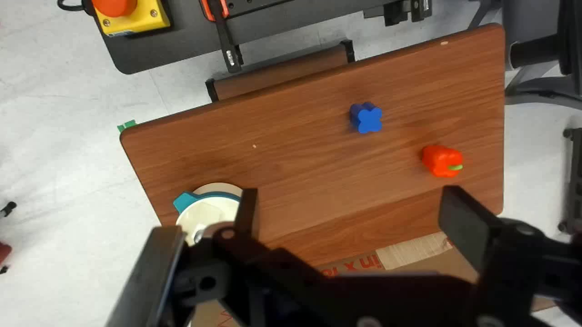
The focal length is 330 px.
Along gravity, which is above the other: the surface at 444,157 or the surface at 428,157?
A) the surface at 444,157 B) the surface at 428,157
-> A)
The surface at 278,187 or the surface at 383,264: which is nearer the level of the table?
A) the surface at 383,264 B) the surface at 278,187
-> B)
